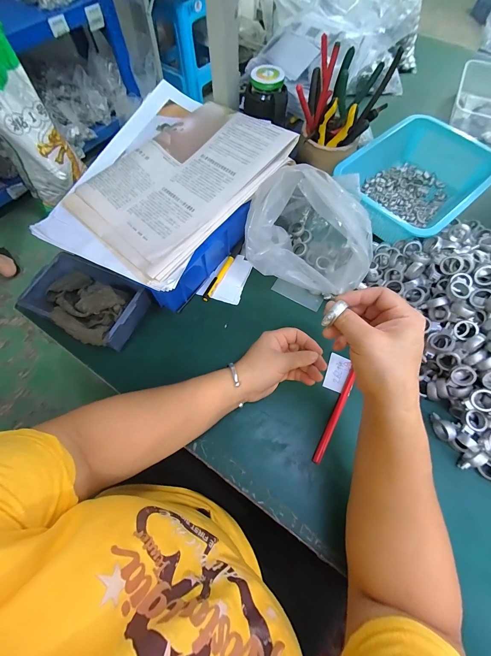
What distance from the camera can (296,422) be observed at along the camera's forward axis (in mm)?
360

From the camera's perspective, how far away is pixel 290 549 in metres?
0.40

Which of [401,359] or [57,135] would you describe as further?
[57,135]

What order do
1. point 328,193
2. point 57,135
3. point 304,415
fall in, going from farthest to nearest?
point 57,135, point 304,415, point 328,193

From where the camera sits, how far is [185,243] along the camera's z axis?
34.1 centimetres

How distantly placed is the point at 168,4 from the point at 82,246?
2054 mm

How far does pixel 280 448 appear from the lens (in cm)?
34.6

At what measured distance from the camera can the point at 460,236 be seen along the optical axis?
402 millimetres

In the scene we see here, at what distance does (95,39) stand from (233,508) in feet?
7.00

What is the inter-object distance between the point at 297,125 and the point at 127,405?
0.55 meters

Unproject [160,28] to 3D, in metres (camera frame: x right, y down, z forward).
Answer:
(-0.497, -1.741, 1.603)

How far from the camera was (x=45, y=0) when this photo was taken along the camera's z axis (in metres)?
1.09

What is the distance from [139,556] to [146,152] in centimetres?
47.6

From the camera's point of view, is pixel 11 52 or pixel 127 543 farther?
pixel 11 52

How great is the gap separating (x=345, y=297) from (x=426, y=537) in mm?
213

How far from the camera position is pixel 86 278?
428 mm

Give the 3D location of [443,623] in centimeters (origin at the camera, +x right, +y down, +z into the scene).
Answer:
(15.3, 22.8, 21.3)

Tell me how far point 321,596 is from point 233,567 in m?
0.20

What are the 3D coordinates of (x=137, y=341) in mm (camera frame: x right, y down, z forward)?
(-161, 20, 409)

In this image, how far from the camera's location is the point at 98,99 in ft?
4.71

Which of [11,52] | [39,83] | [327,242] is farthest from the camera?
[39,83]

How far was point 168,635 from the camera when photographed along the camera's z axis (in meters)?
0.17

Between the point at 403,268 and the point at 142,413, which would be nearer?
the point at 142,413
